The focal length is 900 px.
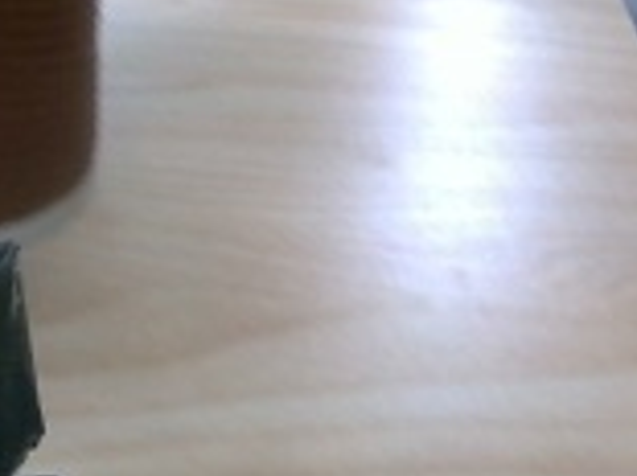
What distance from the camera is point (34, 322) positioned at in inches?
7.44

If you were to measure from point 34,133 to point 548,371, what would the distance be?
0.384 ft

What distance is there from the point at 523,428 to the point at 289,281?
62 mm

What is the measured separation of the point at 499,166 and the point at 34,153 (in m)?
0.121

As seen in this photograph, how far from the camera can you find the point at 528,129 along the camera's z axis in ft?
0.861

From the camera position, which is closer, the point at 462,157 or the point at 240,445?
the point at 240,445

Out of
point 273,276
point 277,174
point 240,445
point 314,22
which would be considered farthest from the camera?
point 314,22

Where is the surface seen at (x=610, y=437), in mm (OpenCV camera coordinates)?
(56, 38, 168)

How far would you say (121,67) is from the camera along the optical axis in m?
0.282

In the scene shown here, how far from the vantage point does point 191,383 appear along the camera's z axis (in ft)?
0.578

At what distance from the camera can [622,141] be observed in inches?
10.19

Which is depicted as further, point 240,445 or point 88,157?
point 88,157

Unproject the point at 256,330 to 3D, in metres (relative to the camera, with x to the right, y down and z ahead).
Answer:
(-0.012, 0.019, 0.188)

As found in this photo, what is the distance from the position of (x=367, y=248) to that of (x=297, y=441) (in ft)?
0.200

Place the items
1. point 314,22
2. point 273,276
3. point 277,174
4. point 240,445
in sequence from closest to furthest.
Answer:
point 240,445 < point 273,276 < point 277,174 < point 314,22

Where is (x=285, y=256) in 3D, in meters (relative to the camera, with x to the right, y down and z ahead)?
(-0.007, 0.004, 0.209)

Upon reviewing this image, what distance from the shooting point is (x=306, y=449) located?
0.164 m

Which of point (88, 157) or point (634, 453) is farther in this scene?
point (88, 157)

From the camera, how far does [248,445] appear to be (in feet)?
0.540

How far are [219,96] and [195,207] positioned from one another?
0.057 metres

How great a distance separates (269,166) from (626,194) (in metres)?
0.097

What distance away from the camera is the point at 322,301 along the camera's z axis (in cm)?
19.7

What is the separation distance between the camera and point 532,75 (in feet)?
0.956
